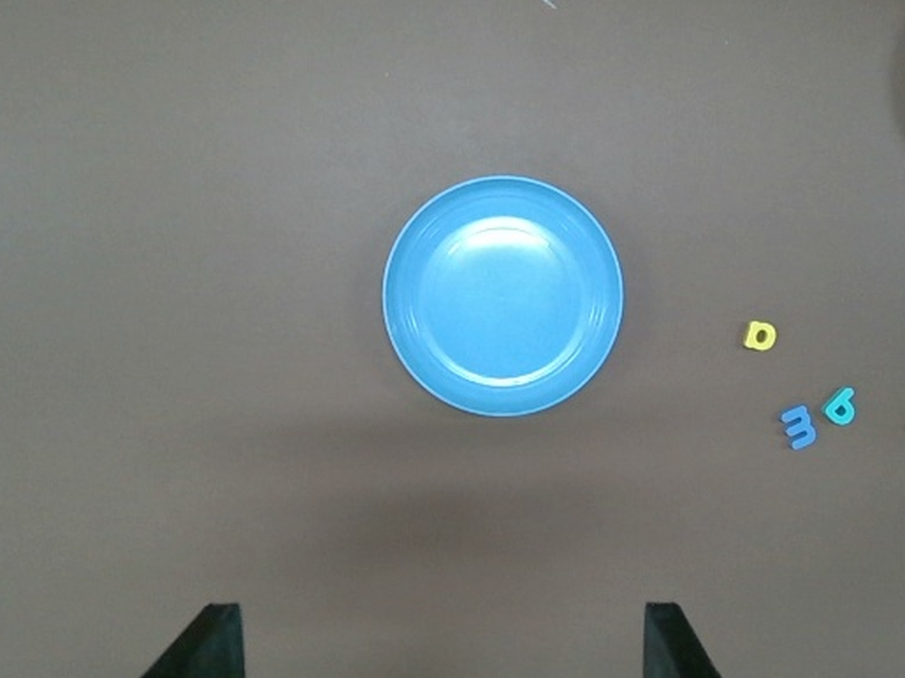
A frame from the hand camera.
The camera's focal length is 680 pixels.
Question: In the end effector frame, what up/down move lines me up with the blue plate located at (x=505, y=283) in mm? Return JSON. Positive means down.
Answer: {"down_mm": -91}

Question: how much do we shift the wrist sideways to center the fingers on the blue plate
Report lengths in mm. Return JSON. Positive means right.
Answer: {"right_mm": 23}

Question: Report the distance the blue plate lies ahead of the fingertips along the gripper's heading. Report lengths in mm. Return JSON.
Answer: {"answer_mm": 420}

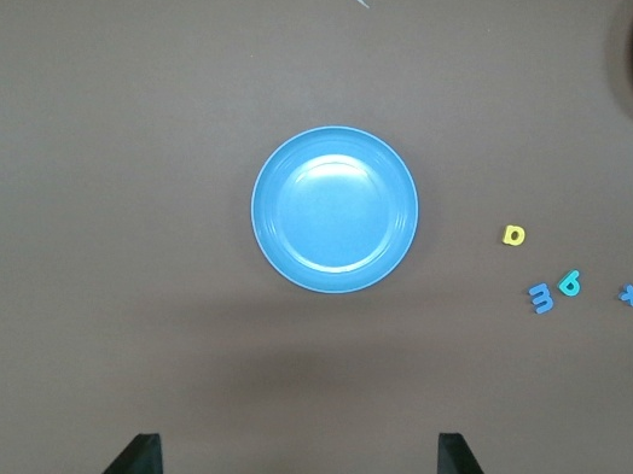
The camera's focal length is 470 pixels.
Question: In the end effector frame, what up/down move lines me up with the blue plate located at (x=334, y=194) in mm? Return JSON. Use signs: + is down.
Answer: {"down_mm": -114}

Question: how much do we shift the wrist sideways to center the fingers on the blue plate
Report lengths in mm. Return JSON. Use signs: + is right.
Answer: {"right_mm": 13}

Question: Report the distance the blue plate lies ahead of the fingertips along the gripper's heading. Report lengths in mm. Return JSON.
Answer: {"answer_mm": 415}

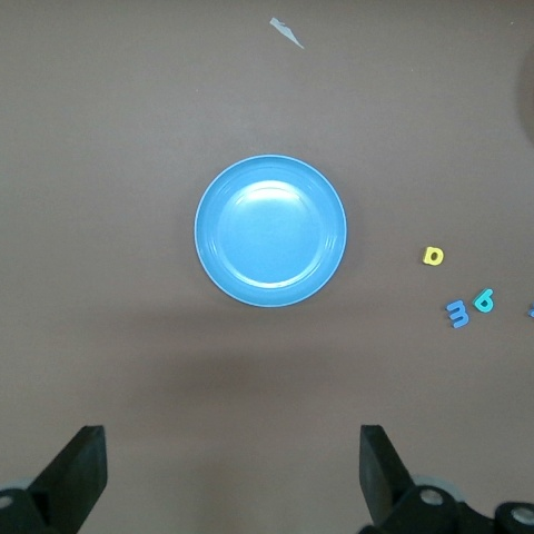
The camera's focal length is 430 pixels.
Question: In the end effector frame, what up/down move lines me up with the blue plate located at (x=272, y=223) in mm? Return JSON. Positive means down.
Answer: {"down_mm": -91}

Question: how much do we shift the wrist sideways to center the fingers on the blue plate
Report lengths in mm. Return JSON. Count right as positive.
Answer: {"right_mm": 23}

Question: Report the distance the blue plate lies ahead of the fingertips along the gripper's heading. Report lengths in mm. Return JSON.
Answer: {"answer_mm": 420}

